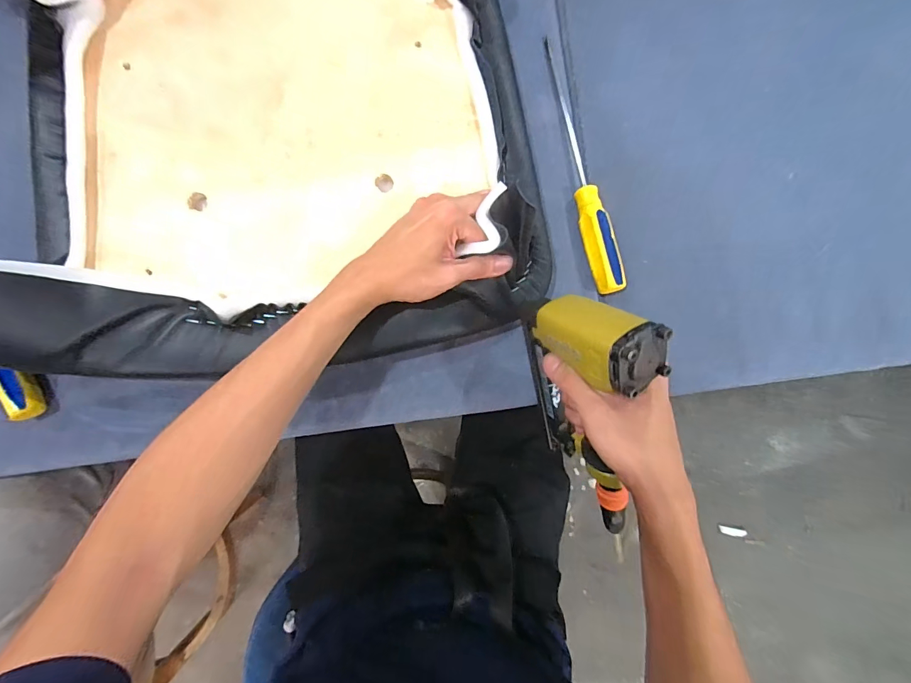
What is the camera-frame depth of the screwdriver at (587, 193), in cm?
42.7
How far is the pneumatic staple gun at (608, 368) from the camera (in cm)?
34.7
